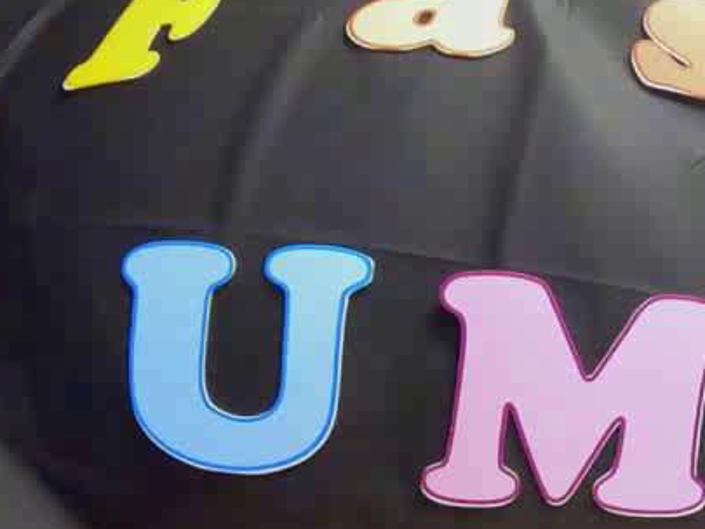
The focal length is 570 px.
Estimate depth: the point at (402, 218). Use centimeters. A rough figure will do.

approximately 71 centimeters

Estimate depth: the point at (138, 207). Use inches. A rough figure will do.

approximately 33 inches

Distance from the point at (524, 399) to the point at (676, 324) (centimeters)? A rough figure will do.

approximately 22 centimeters

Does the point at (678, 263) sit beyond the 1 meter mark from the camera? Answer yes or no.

no

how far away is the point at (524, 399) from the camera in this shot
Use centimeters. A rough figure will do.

approximately 61 centimeters

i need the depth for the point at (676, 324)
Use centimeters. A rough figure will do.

approximately 59 centimeters

